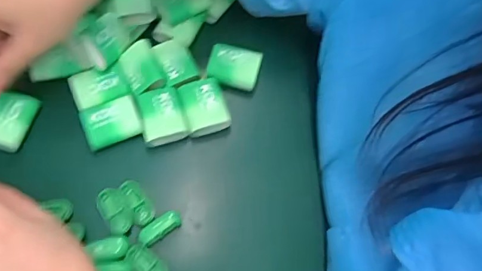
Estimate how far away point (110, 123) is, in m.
0.34
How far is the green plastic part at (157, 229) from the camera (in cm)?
31.2
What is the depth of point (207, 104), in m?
0.35
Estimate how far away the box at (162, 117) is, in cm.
35.6
